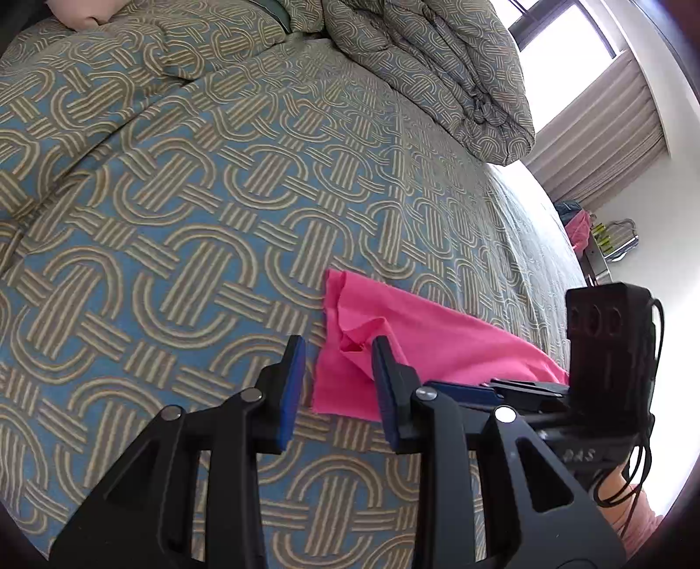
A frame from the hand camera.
The distance between the lens and the bunched duvet @ (437, 65) is 47 cm.
In this photo, of the spot at pixel (525, 295) and the spot at pixel (109, 299), the more distant one is the spot at pixel (525, 295).
From the lens, the spot at pixel (164, 167) is about 15 cm away.
The spot at pixel (218, 198) appears at a camera distance of 17 cm.
Straight-line distance, the spot at pixel (109, 299) to the bunched duvet @ (437, 65): 74 cm.
